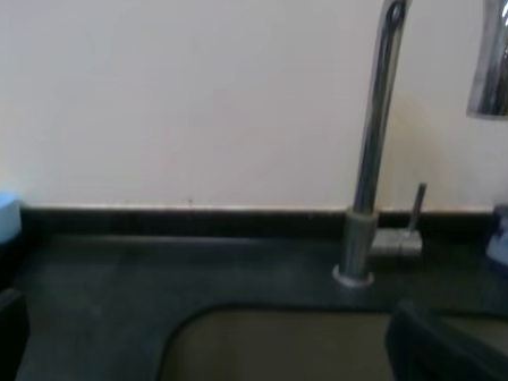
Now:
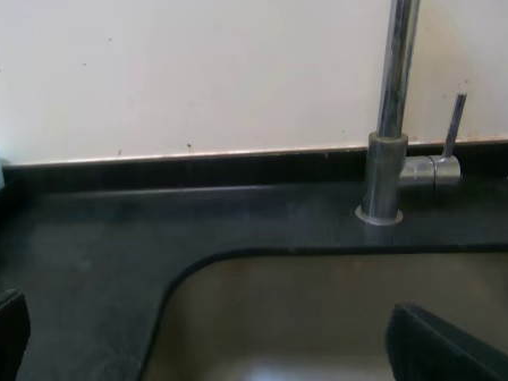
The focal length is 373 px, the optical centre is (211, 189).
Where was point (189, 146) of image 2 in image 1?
[191, 201]
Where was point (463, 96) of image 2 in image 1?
[423, 185]
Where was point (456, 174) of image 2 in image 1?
[418, 246]
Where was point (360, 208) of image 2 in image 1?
[337, 268]
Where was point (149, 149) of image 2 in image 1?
[154, 200]
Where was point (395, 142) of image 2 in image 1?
[367, 219]
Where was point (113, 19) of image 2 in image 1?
[131, 92]
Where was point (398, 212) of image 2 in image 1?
[370, 275]
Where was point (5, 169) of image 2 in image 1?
[22, 211]
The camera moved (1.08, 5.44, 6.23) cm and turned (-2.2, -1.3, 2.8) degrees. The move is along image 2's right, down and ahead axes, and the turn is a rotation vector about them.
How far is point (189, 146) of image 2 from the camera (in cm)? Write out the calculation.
In image 1: (191, 201)
Lens distortion: small
With the camera's turn undone = (191, 201) rotated by (2.2, 1.3, -2.8) degrees = (200, 187)
Disparity in y = 187 - 146 = 41 px
Pixels from centre = 187 - 189 = -2 px
Depth = (focal length * move down - pixels from centre * move ahead) / disparity = (373 * 5.44 - (-2) * 6.23) / 41 = (2029.12 - (-12.46)) / 41 = 2041.58 / 41 = 49.8 cm
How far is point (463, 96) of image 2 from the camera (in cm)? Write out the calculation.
In image 1: (423, 185)
Lens distortion: small
With the camera's turn undone = (423, 185) rotated by (2.2, 1.3, -2.8) degrees = (434, 160)
Disparity in y = 160 - 96 = 64 px
Pixels from centre = 160 - 189 = -29 px
Depth = (focal length * move down - pixels from centre * move ahead) / disparity = (373 * 5.44 - (-29) * 6.23) / 64 = (2029.12 - (-180.67)) / 64 = 2209.79 / 64 = 34.5 cm
